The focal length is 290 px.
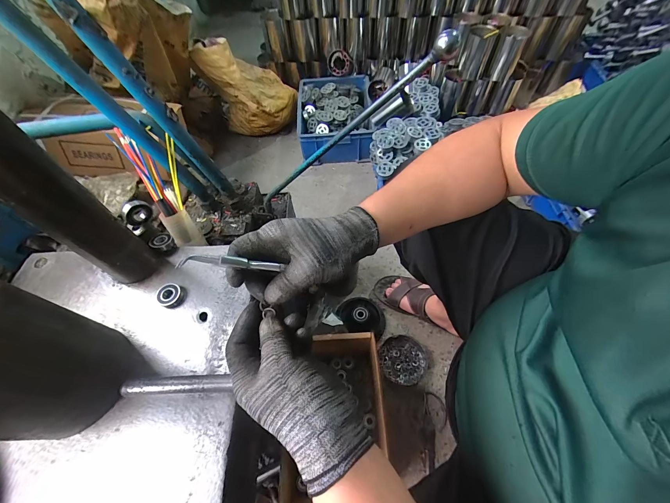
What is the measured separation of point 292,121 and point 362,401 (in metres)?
1.140

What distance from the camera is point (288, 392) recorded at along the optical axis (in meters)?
0.232

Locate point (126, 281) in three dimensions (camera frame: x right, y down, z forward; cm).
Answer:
(-31.3, 4.4, 43.6)

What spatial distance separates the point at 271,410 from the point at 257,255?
0.136 meters

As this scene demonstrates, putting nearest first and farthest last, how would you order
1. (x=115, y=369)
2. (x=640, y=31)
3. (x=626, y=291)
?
(x=626, y=291), (x=115, y=369), (x=640, y=31)

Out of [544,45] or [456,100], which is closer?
[456,100]

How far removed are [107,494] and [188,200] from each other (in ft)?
1.705

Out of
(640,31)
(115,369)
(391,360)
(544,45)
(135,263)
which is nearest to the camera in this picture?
(115,369)

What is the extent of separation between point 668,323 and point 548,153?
0.180 metres

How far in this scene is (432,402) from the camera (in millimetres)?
733

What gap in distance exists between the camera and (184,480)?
0.314 meters

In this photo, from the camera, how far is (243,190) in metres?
0.653

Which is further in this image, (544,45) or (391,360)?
(544,45)

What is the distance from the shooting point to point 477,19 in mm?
1006

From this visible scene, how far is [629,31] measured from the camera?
121.4 cm

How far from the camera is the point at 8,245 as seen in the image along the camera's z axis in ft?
1.815

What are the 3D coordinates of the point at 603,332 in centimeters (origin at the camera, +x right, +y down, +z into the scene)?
(20.8, 6.3, 22.5)

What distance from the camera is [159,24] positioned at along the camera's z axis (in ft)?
2.770

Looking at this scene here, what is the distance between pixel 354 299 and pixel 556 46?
1478 mm

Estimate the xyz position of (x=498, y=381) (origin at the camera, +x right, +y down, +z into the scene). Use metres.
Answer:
(0.172, 0.137, 0.305)

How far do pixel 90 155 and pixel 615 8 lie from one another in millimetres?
2106

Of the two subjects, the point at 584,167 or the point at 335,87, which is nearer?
the point at 584,167

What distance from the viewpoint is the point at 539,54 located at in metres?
1.317
